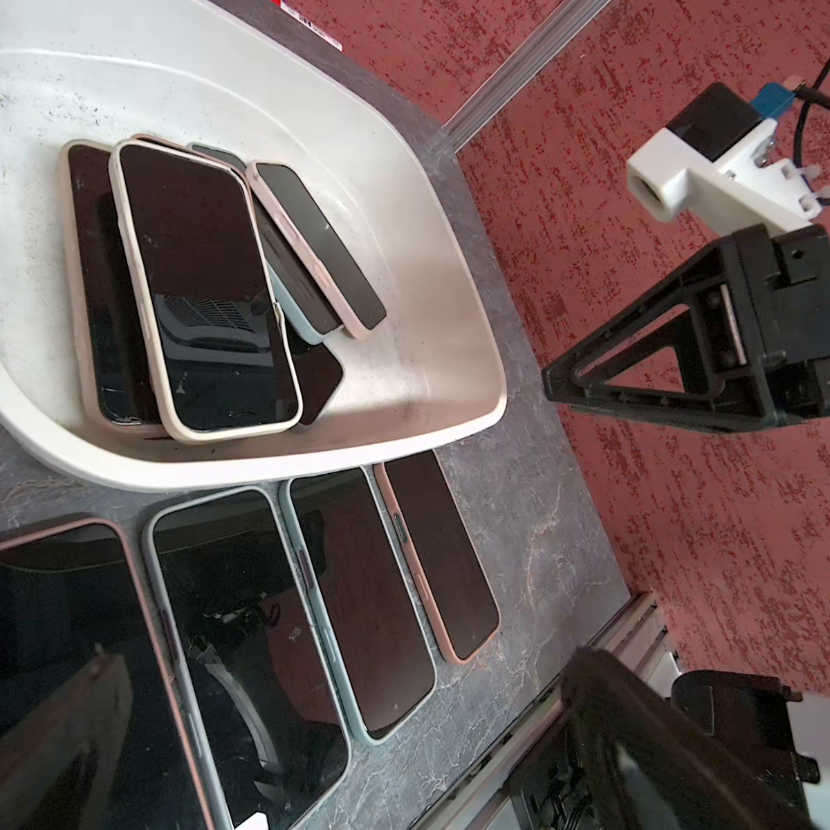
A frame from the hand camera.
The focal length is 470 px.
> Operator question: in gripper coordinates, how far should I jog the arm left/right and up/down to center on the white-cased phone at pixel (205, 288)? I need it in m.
0.075 meters to the left; 0.033 meters up
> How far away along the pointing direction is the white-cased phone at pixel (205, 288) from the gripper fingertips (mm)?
178 millimeters
